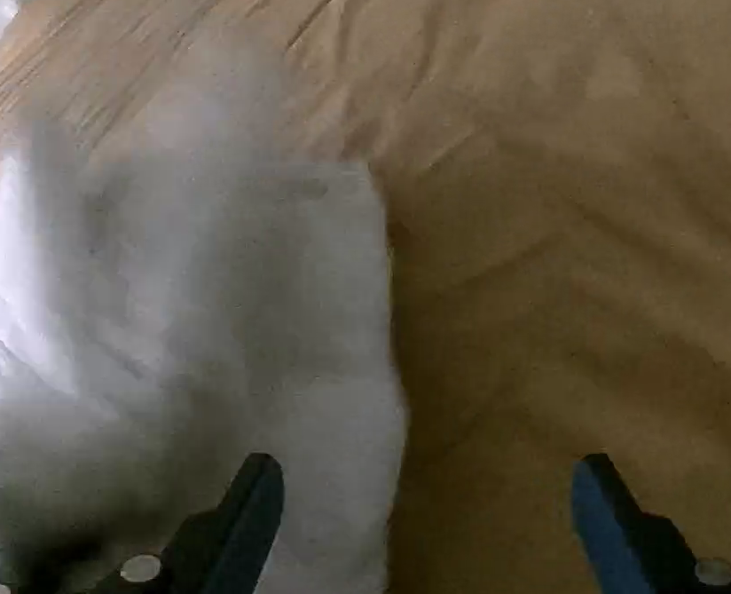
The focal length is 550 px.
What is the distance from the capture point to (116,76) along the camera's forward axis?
70.9 centimetres

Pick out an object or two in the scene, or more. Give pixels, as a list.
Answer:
- bedspread [694, 225]
- white garment [286, 358]

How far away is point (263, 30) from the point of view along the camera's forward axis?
1.898 ft

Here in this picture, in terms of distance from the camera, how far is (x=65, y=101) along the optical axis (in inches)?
30.26

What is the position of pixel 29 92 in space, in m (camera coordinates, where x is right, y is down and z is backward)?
(-0.689, -0.417, -0.906)

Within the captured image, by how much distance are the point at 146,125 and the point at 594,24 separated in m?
0.488

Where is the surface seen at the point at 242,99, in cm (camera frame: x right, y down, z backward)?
(-12.7, -20.0, -52.2)

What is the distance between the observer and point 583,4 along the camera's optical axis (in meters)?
0.412

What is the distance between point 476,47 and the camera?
1.438ft

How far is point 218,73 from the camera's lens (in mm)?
571

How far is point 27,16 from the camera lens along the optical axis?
4.028ft

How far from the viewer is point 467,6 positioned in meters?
0.462
